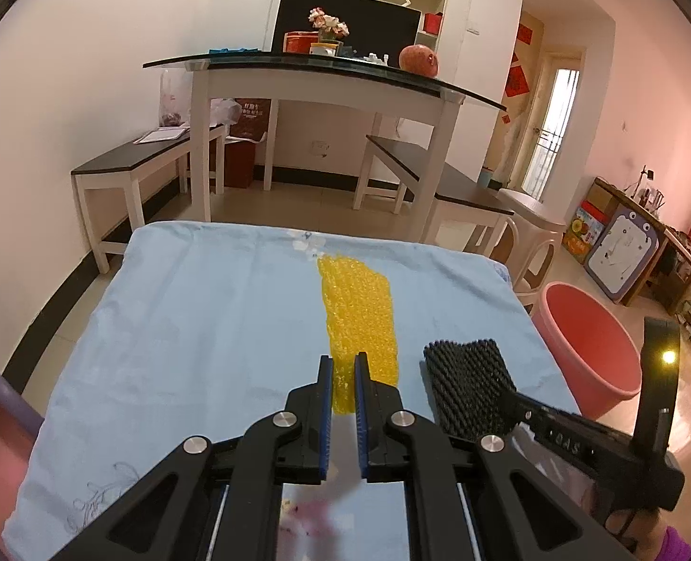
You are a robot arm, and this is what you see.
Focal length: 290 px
> What's the depth of point (471, 171) in this frame? I need it in centimetres. Answer in a sentence.
Measured from the camera, point (471, 171) is 185.4 cm away.
> Say which is nearer to the lens: point (200, 267) or point (349, 135). Answer in a sentence.
Looking at point (200, 267) and point (349, 135), what sits nearer the lens is point (200, 267).
> Is point (298, 276) set back farther from the camera than point (504, 150)? Reply YES or NO.
NO
> How far does point (520, 273) sit from point (349, 135)? I need it in centimetres. Answer in a sentence.
Point (520, 273) lies at a distance from point (349, 135) of about 134.5 cm.
> How far off is point (520, 273) from whoever took this picture? I need it in centimetres. Answer in a sentence.
The range from the camera to point (520, 273) is 99.6 cm.
